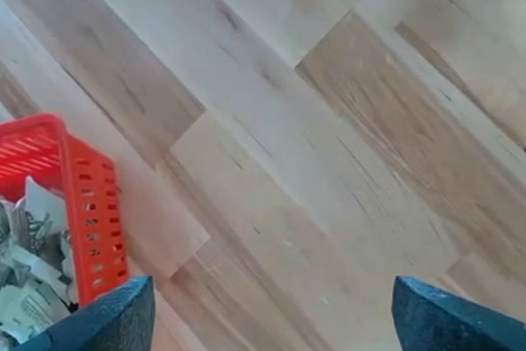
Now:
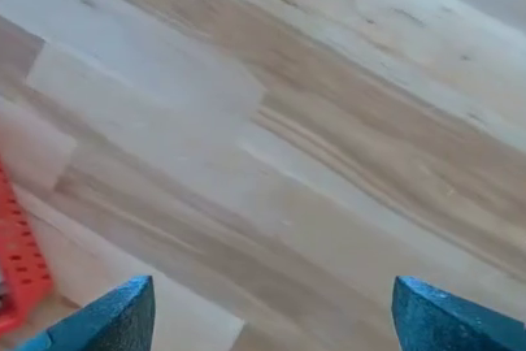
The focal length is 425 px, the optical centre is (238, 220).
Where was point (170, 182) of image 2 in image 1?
[302, 320]
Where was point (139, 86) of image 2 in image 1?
[300, 197]
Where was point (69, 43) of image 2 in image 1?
[232, 120]
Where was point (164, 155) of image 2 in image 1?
[304, 287]
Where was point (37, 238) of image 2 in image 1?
hidden
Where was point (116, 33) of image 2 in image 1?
[291, 125]
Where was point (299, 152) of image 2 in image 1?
hidden
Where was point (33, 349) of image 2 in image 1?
on the gripper
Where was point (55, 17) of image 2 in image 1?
[225, 84]
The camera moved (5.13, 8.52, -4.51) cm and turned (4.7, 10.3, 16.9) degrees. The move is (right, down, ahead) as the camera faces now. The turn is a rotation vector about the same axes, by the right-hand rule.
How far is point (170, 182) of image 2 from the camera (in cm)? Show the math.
Same point in image 1: (302, 320)
Lens distortion: small
Without the rotation = (302, 320) rotated by (-4.7, -10.3, -16.9) degrees = (258, 343)
Parallax in y = 343 - 182 = 161 px
Pixels from centre = 343 - 220 = 123 px
Depth = (focal length · move down - pixels from centre · move ahead) / parallax = (425 · 8.52 - 123 · (-4.51)) / 161 = (3621 - (-554.73)) / 161 = 4175.73 / 161 = 25.9 cm
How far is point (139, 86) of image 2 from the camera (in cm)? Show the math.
Same point in image 1: (300, 197)
Lens distortion: small
Without the rotation = (300, 197) rotated by (-4.7, -10.3, -16.9) degrees = (220, 226)
Parallax in y = 226 - 86 = 140 px
Pixels from centre = 226 - 220 = 6 px
Depth = (focal length · move down - pixels from centre · move ahead) / parallax = (425 · 8.52 - 6 · (-4.51)) / 140 = (3621 - (-27.06)) / 140 = 3648.06 / 140 = 26.1 cm
